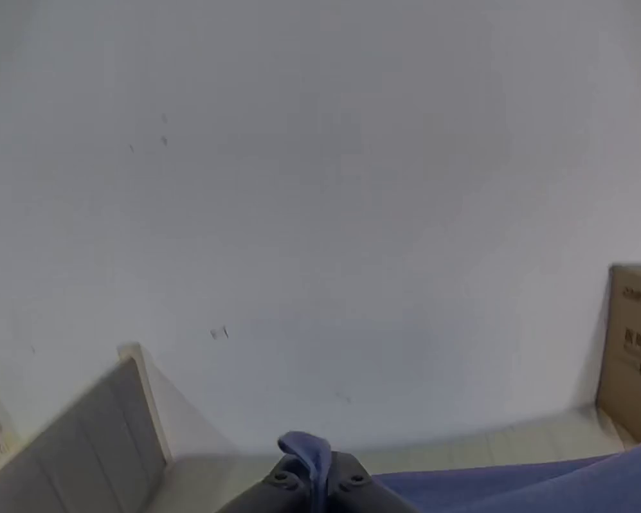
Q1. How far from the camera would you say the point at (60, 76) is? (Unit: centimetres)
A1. It's 88.8 centimeters away.

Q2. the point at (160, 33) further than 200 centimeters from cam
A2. No

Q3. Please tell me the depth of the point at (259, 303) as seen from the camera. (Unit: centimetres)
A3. Approximately 97.1 centimeters.

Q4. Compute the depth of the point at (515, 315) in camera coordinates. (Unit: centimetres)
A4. Approximately 97.8 centimeters.

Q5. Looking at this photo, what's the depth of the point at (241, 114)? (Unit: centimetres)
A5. 91.5 centimeters, roughly.

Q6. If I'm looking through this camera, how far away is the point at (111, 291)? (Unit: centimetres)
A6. That's 96.3 centimeters.

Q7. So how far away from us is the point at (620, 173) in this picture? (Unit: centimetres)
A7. Looks like 92.7 centimeters.

